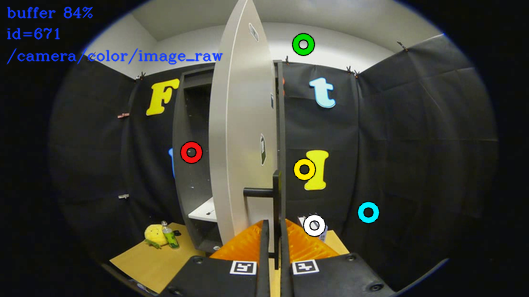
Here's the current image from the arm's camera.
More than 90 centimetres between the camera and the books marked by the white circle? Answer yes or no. no
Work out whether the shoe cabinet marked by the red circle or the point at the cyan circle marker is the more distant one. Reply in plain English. That would be the point at the cyan circle marker.
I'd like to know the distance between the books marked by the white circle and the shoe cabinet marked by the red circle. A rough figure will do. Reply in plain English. Close to 63 centimetres.
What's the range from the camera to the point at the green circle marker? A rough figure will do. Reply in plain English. About 105 centimetres from the camera.
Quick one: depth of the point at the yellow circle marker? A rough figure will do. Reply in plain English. Depth: 104 centimetres.
